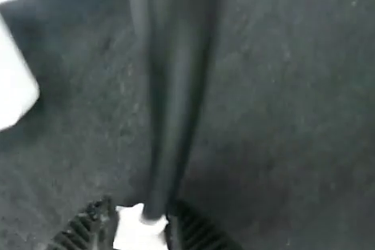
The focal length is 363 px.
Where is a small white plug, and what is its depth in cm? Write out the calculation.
Position in the image: (142, 232)
Edge pixels: (117, 227), (164, 232)
Apparent span = sqrt((164 - 117)^2 + (232 - 227)^2) = 47 px
Physical span: about 1.6 cm
Distance = focal length * physical span / apparent span = 363 * 1.6 / 47 = 12.4 cm
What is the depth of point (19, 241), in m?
0.149
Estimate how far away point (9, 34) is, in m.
0.111
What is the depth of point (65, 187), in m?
0.136
